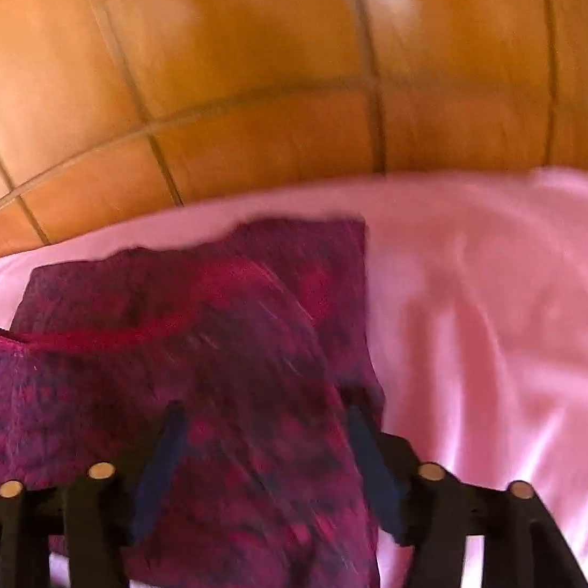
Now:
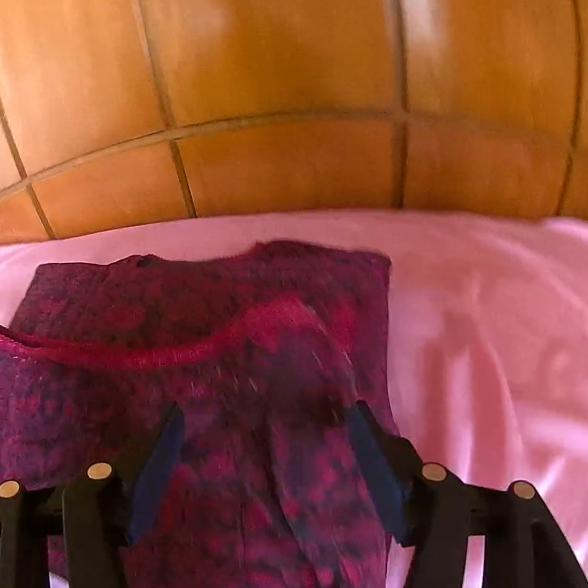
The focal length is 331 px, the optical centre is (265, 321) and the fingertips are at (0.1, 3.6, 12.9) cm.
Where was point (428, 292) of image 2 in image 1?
[411, 253]
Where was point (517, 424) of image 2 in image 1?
[510, 378]
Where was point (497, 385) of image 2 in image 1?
[486, 341]
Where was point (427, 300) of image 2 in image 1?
[411, 261]
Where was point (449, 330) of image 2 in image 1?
[433, 287]
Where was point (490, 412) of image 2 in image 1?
[479, 367]
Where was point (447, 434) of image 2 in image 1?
[434, 391]
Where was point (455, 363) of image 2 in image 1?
[440, 318]
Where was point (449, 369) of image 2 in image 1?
[434, 325]
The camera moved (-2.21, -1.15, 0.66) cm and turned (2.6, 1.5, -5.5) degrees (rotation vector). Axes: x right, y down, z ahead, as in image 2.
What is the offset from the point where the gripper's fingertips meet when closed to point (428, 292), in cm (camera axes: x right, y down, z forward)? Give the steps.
In image 1: (411, 253)
Lens distortion: too large to triangulate
Depth by eye ~ 32.0 cm
Right of the camera ~ 17.3 cm
Down from the camera ~ -3.1 cm
From the fingertips = (right, down, depth) - fingertips = (17.3, -3.1, 32.0) - (0.1, 3.6, 12.9) = (17.2, -6.7, 19.1) cm
Between the fingers? no
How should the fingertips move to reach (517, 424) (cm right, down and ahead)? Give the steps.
In image 1: (510, 378)
Lens distortion: too large to triangulate
Depth by eye ~ 19.3 cm
Right of the camera ~ 19.6 cm
Down from the camera ~ 8.0 cm
From the fingertips = (right, down, depth) - fingertips = (19.6, 8.0, 19.3) - (0.1, 3.6, 12.9) = (19.5, 4.4, 6.4) cm
Between the fingers? no
